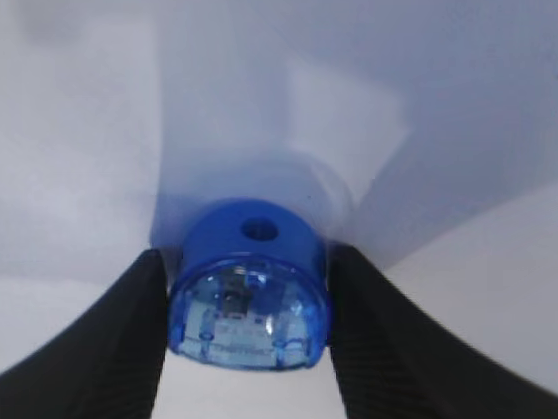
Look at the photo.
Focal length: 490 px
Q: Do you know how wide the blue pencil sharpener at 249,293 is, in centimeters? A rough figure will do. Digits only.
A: 3
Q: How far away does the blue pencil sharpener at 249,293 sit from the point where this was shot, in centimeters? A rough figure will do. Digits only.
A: 10
